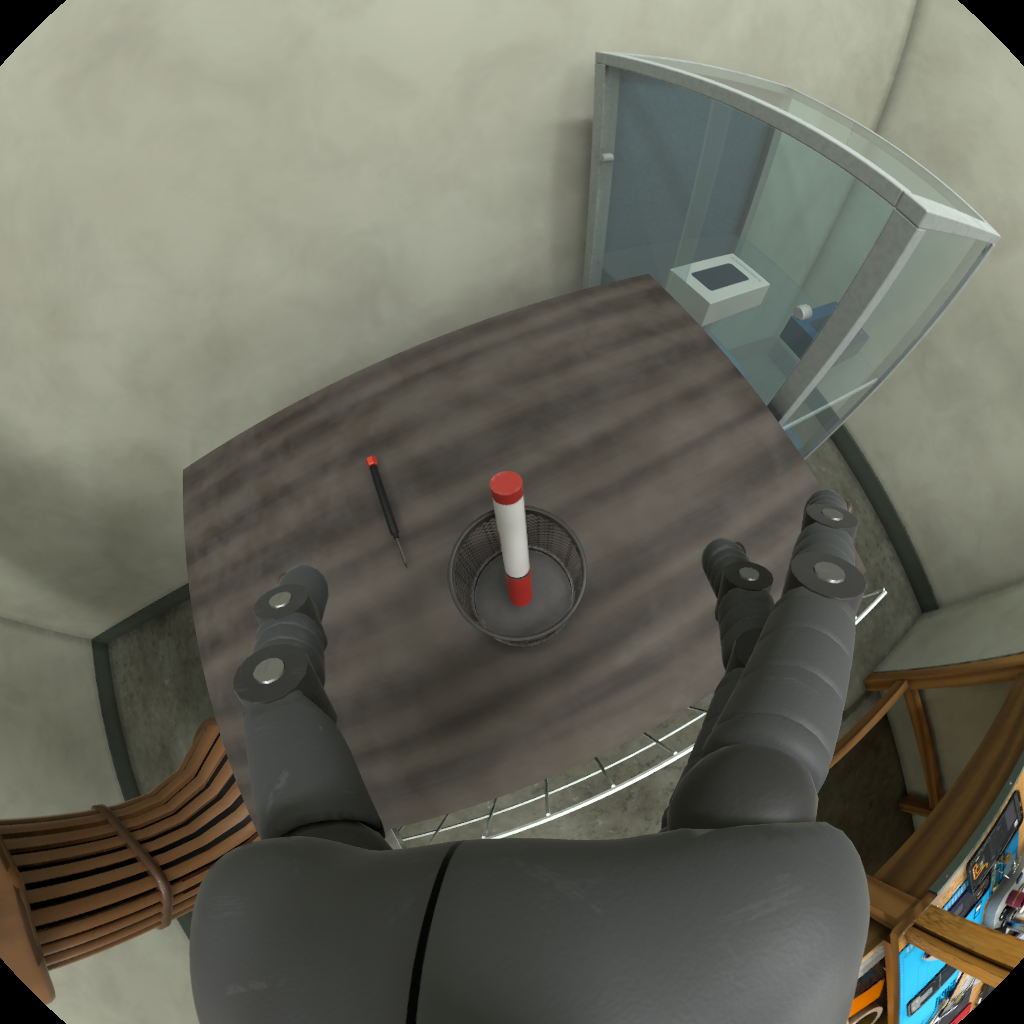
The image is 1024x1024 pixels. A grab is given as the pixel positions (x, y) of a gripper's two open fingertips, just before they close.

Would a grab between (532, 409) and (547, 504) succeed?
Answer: No

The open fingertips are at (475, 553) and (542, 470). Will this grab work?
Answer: Yes

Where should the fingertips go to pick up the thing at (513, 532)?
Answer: [[487, 542], [542, 489]]

